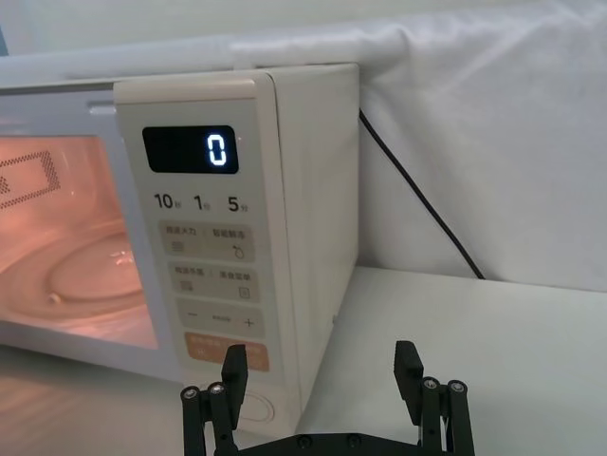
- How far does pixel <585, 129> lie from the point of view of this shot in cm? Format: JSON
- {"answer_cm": 36}
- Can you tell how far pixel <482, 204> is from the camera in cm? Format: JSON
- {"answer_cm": 43}
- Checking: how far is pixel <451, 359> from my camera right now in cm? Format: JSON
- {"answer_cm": 35}
